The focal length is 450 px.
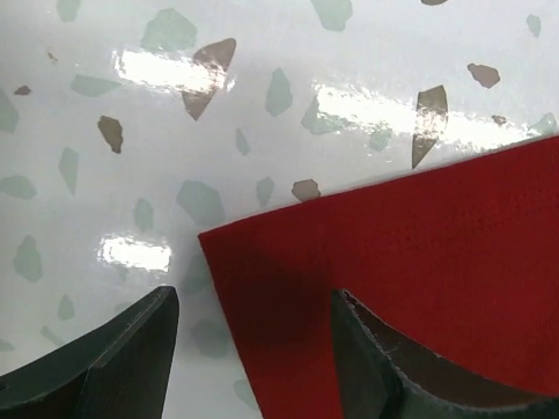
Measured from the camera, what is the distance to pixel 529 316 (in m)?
0.159

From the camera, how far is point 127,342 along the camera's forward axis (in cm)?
9.5

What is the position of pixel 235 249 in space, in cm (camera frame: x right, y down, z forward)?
(-1.5, 1.4, 15.5)

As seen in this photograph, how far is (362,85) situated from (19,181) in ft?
0.389

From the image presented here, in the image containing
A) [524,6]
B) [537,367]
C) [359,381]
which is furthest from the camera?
[537,367]

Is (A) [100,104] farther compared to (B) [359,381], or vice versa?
(A) [100,104]

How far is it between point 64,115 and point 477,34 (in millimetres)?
135

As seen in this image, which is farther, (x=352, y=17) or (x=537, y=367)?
(x=537, y=367)

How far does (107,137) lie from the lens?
0.148m

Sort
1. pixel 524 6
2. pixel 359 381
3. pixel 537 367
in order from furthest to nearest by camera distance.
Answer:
pixel 537 367 → pixel 524 6 → pixel 359 381

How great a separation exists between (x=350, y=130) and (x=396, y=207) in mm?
30

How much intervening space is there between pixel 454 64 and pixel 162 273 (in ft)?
0.393

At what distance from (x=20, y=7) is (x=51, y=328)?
0.108 metres

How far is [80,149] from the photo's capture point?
0.149m

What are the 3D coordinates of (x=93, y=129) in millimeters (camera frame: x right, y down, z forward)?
(-61, -26, 148)

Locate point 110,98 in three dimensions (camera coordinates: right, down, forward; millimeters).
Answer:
(-55, -36, 146)

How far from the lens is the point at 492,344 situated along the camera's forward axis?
0.162 m

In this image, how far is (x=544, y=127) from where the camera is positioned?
15.0cm

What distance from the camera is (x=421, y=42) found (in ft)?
0.473

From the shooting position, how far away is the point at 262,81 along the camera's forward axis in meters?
0.146

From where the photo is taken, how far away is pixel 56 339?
0.161 m

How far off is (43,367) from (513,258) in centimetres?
14.6
